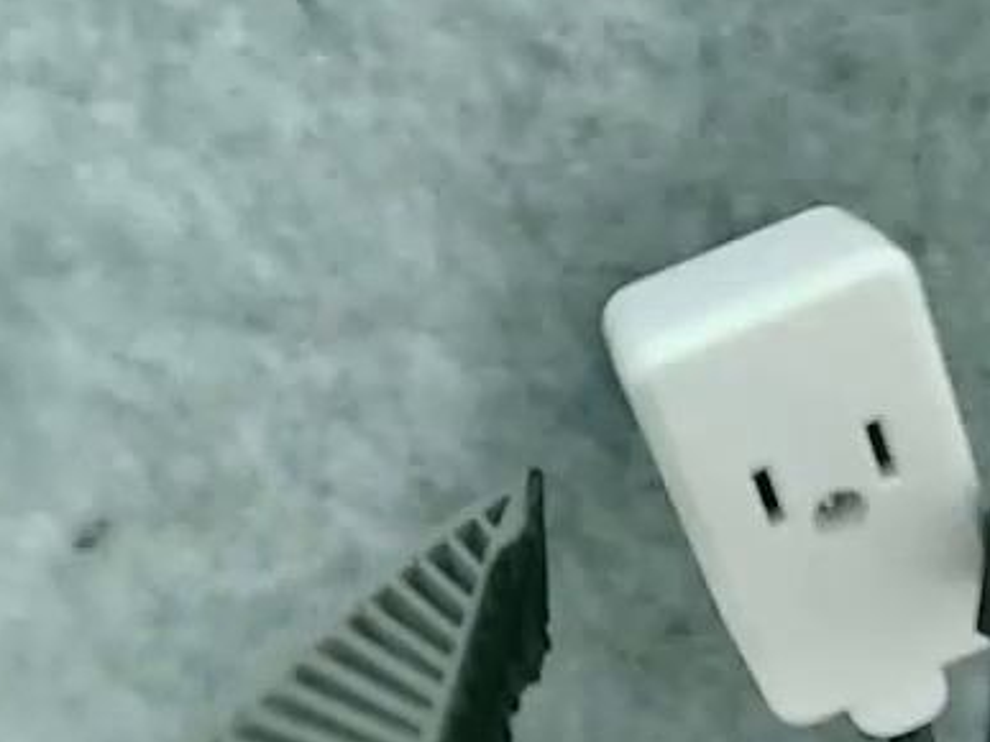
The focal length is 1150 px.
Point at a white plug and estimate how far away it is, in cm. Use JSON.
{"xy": [776, 359], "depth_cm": 10.6}
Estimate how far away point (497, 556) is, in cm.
10.6
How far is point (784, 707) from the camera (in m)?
0.120
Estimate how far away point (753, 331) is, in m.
0.105
